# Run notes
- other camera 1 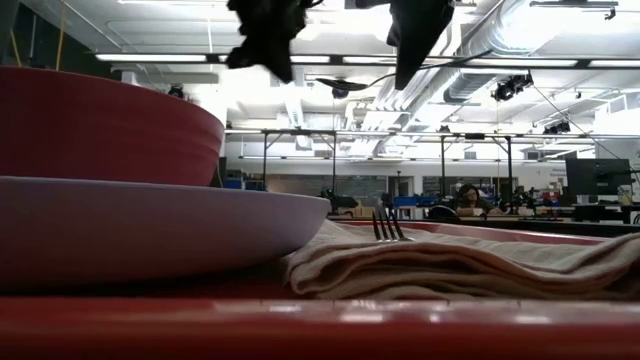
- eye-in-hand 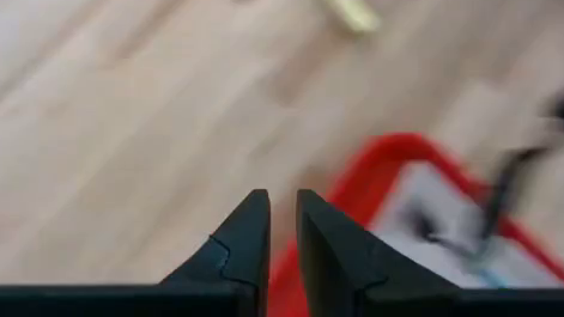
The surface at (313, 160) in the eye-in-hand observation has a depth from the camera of thirty-six centimetres.
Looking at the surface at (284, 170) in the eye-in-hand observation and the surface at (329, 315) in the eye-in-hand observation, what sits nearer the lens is the surface at (329, 315) in the eye-in-hand observation.
